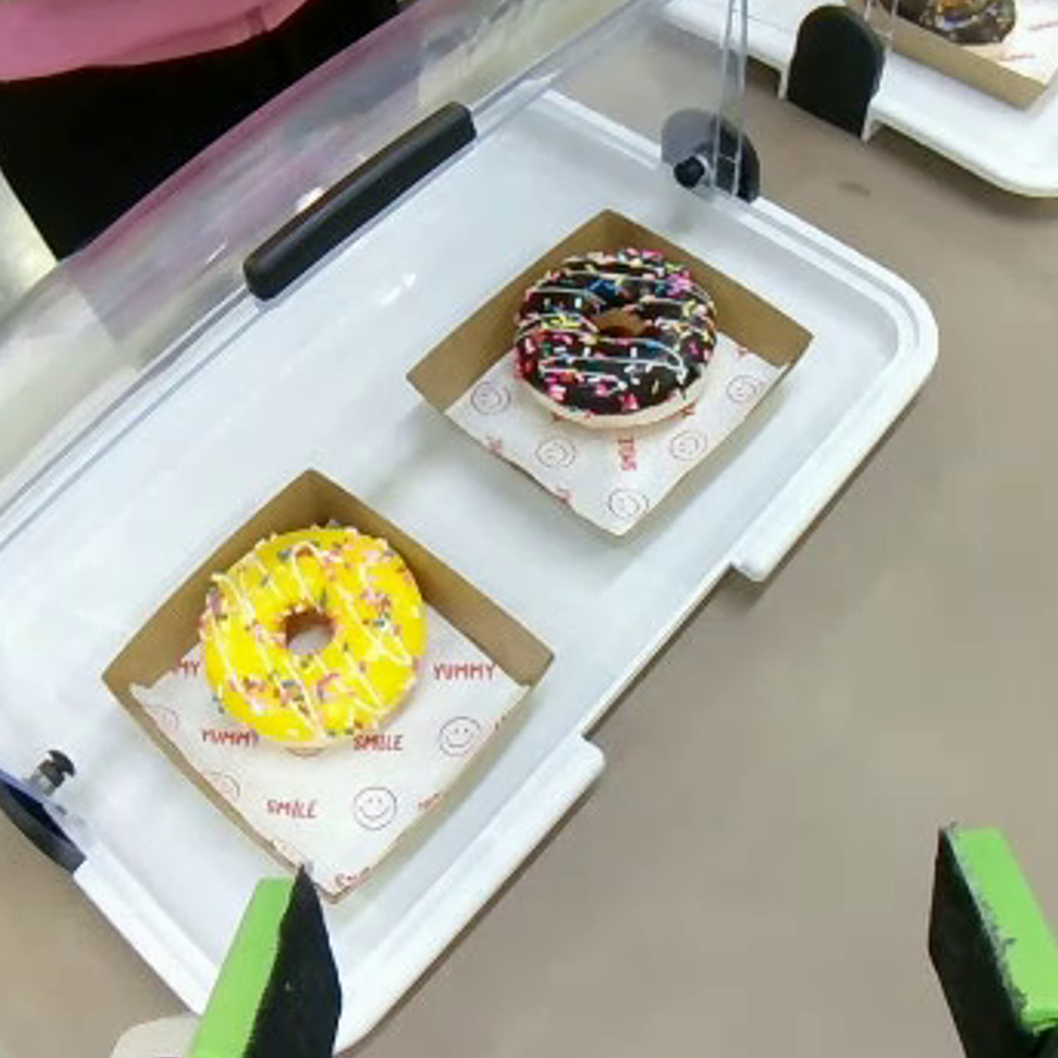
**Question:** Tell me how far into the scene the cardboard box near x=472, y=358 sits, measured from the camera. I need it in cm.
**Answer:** 51.6

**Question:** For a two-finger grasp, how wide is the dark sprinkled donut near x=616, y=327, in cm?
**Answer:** 9.0

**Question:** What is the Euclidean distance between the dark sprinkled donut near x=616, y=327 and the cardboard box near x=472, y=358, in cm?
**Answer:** 7.1

